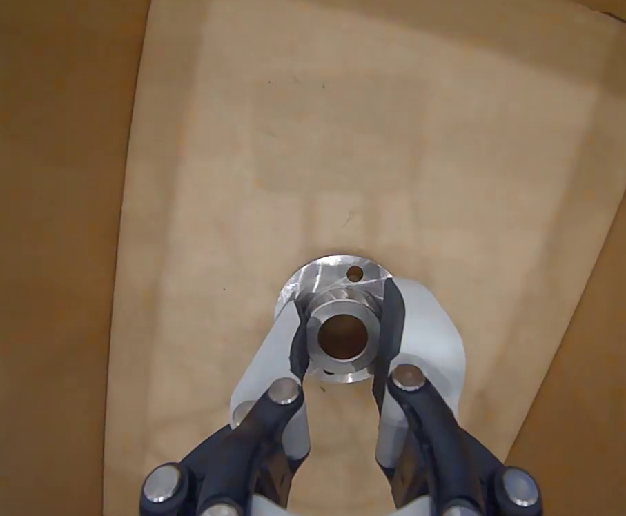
> As seen in the photo, which lies farther from the camera: point (344, 504) or point (24, 278)?
Point (344, 504)
> Camera-to-point (21, 95) range? No need to be exact.
10cm
> Point to the metal flanged bushing. If something is missing from the image, reply "n/a".
(329, 279)
